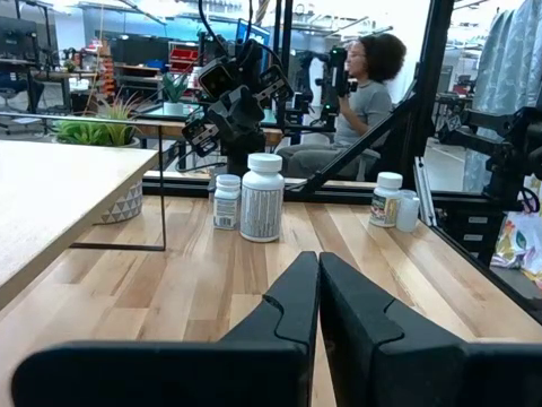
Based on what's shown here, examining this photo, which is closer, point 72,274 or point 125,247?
point 72,274

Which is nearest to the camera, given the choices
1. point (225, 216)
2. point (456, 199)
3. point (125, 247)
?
point (125, 247)

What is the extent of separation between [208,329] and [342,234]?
0.326 meters

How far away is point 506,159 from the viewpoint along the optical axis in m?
0.777

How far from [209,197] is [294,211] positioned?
18.1 cm

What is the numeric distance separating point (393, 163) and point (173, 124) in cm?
115.3

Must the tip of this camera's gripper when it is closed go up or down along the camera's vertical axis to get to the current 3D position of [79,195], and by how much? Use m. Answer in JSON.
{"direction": "up", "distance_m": 0.027}

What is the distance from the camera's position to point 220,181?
62.6 centimetres

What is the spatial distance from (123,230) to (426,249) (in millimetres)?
498

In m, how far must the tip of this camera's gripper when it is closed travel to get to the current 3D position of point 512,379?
0.075

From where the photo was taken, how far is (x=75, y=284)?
44.7 centimetres

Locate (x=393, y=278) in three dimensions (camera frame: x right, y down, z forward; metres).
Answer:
(0.172, 0.105, 0.502)

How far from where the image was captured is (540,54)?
2318mm

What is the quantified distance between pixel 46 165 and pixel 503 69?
119.97 inches

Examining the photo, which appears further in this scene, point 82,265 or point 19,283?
point 82,265

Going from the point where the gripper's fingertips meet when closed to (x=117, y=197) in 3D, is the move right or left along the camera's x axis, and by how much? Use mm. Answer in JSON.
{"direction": "left", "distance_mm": 155}

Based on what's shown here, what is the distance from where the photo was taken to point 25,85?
4.753m

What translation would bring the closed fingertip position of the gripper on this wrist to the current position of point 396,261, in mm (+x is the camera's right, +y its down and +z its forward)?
(178, 69, 442)

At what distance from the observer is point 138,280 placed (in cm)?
46.4

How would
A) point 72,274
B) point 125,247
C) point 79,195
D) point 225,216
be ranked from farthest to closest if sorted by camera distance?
1. point 225,216
2. point 125,247
3. point 72,274
4. point 79,195

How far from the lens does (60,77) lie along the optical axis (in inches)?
186.88

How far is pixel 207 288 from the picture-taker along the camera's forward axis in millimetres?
456

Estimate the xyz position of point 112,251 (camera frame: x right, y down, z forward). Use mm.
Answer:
(-225, 68, 531)

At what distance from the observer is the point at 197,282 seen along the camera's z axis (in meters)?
0.469

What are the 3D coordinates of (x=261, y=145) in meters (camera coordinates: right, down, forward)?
(-0.016, -0.106, 0.667)
